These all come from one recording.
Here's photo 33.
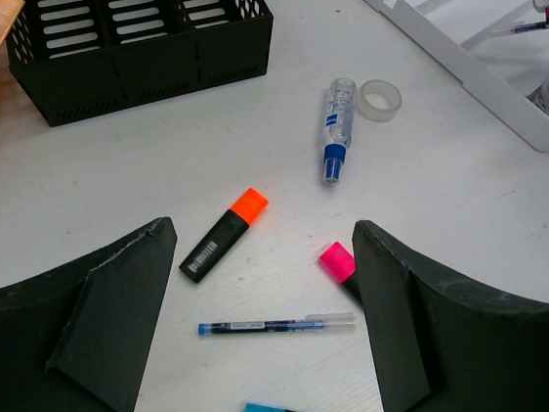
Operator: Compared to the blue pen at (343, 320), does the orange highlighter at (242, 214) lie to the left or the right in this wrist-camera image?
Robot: left
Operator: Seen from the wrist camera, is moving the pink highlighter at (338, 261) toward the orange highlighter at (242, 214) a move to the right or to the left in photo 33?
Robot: left
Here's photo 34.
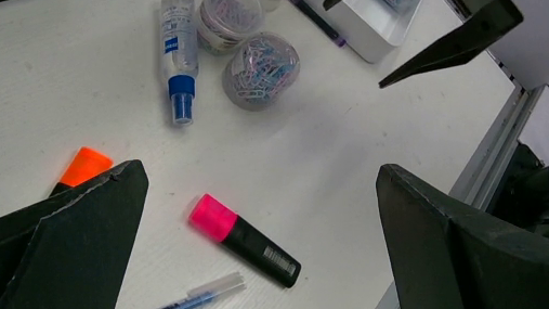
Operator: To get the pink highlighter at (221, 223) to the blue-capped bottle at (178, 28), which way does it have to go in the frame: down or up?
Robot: up
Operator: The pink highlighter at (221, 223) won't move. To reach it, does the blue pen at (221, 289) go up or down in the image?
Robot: up
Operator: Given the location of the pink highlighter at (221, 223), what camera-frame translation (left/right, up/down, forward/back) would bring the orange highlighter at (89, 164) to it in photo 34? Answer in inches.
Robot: right by 3.7in, down by 2.0in, forward by 1.2in
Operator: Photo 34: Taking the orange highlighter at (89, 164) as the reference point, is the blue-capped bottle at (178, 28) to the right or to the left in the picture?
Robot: right
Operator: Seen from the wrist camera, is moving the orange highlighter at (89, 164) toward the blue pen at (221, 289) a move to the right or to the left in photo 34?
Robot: right
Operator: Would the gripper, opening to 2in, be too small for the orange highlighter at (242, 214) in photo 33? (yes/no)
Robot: no
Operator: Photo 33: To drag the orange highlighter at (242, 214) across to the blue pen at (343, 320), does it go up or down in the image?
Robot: down
